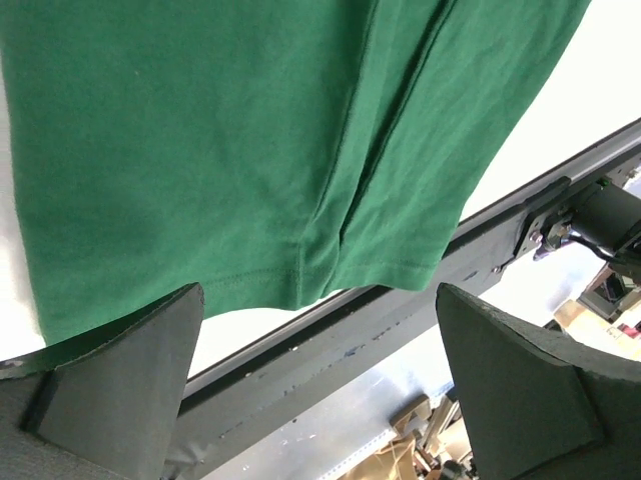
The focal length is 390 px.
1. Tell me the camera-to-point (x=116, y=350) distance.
roughly 8.7 cm
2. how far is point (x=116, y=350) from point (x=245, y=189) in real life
roughly 10.5 cm
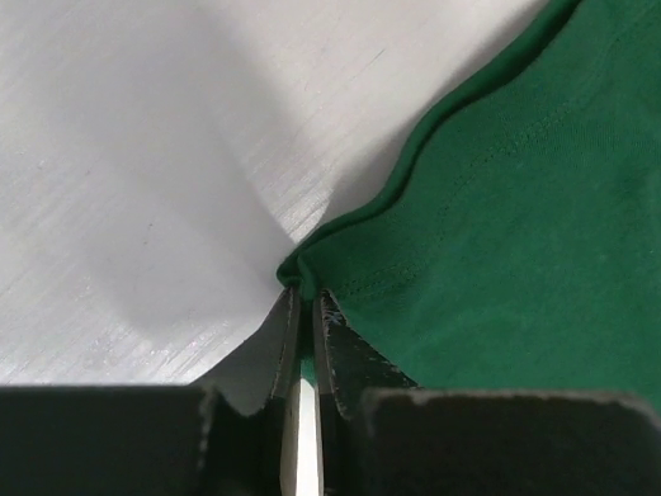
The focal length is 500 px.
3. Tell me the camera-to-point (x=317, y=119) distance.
roughly 13.1 cm
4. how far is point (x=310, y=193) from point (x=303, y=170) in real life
roughly 0.7 cm
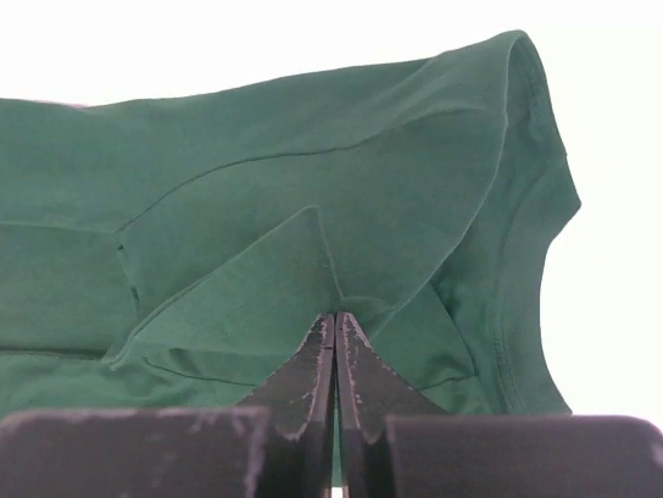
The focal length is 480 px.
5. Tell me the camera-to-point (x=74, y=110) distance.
roughly 31.6 cm
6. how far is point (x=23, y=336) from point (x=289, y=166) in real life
roughly 24.4 cm
